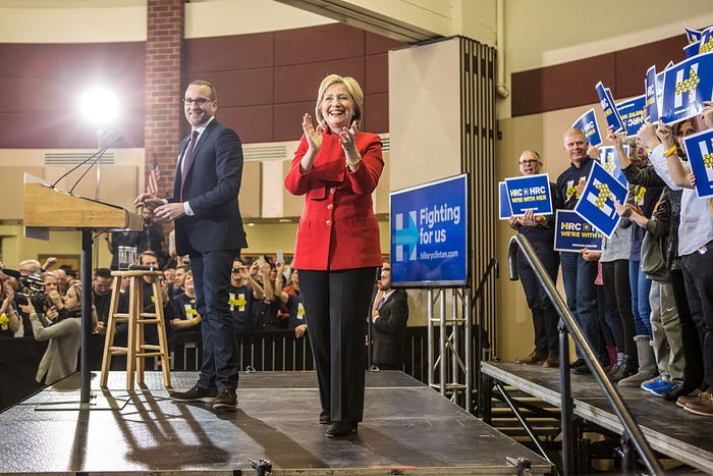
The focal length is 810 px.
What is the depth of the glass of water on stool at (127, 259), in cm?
467.2
